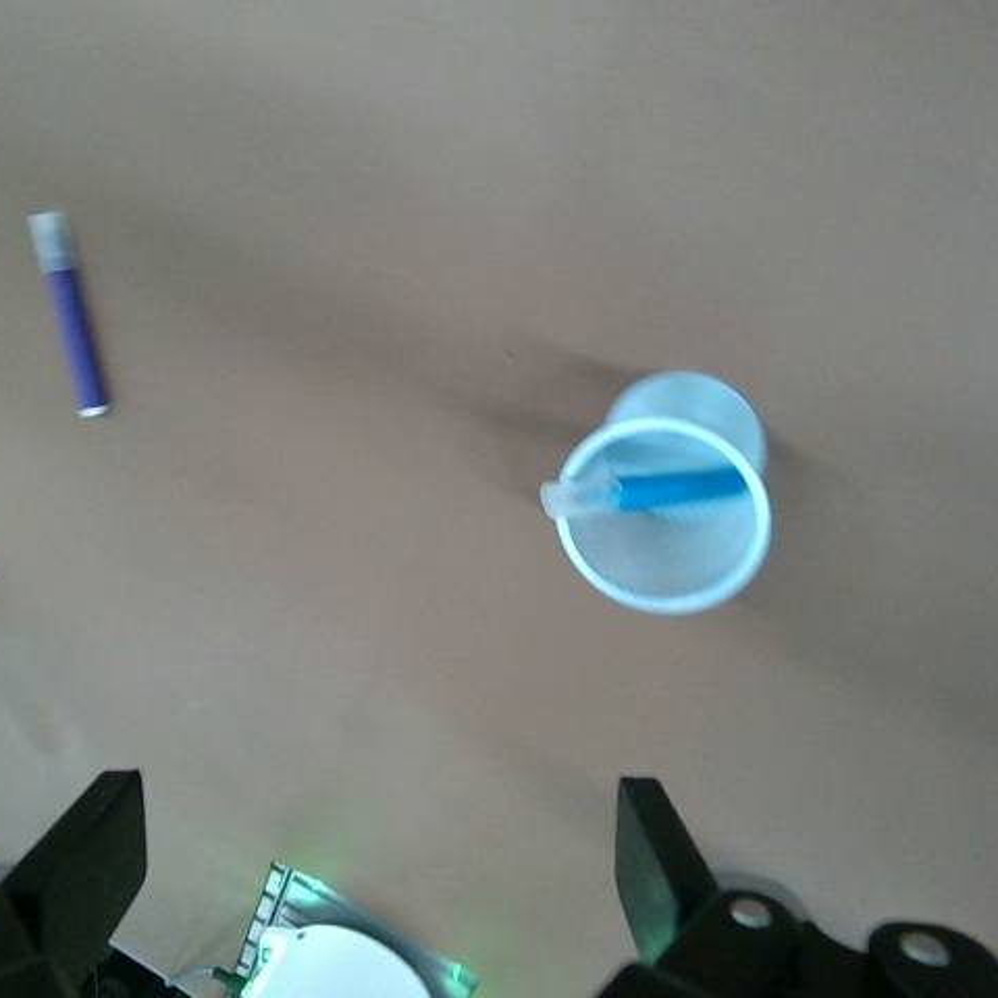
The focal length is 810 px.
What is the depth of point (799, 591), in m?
0.43
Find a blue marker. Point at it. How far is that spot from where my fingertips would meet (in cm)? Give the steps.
Where the fingertips would meet: at (388, 795), depth ≈ 16.4 cm
Blue marker: at (50, 233), depth ≈ 51.3 cm
Forward = object depth - fingertip depth = 51.3 - 16.4 = 34.9 cm
Right of the fingertips ≈ -24.0 cm
Down from the fingertips ≈ -23.2 cm
Distance = √(forward² + right² + down²) = √(34.9² + (-24.0)² + (-23.2)²) = 48.3 cm
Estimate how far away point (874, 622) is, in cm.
42.7
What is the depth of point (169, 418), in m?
0.54
